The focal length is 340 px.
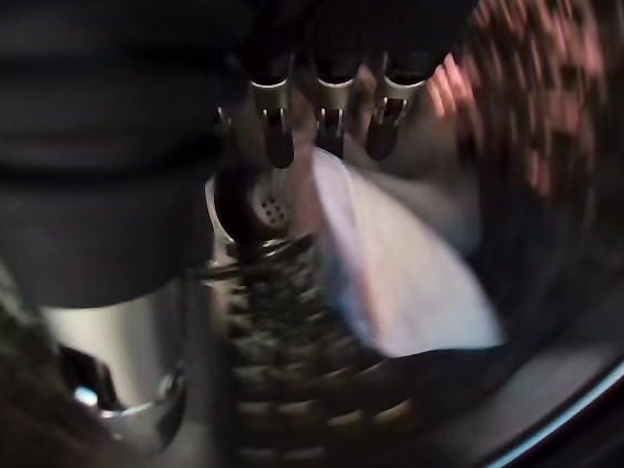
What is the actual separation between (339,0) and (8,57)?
0.05 metres

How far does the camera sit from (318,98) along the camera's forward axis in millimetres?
146

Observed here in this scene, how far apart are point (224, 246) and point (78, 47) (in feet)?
1.63

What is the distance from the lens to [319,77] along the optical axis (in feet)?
0.44

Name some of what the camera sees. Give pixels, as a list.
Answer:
- reddish patterned cloth (554,114)

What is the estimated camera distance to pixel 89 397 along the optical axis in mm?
69

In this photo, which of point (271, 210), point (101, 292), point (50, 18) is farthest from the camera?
point (271, 210)

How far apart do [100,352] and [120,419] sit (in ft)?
0.06

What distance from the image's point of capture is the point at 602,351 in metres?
0.14

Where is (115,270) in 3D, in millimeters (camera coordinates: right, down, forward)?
(-35, 6, 60)

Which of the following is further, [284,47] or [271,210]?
[271,210]

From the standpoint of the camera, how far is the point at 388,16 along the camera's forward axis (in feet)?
0.24

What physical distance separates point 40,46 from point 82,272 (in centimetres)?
3.5

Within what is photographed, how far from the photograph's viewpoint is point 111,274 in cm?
6.0

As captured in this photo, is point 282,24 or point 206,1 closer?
point 206,1

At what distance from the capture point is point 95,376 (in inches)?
2.66

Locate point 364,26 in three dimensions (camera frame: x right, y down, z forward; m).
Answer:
(0.011, -0.042, 0.074)

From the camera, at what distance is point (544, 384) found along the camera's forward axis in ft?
0.46
